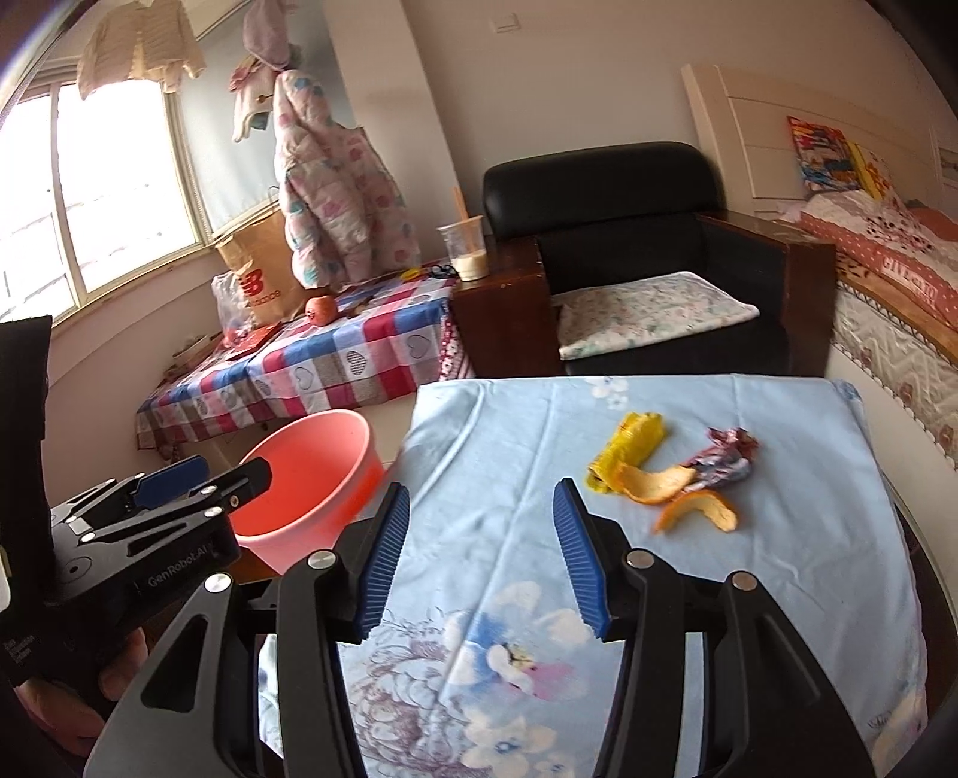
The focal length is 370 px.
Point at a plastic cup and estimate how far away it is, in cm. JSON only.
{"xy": [464, 245], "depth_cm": 68.7}
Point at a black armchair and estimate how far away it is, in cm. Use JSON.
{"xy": [646, 252], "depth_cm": 99.4}
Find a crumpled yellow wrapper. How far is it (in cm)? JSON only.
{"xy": [629, 448], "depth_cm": 30.1}
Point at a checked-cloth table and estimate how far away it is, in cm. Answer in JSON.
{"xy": [311, 364], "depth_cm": 79.7}
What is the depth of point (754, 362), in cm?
61.9
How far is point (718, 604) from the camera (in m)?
0.061
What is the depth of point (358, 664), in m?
0.205
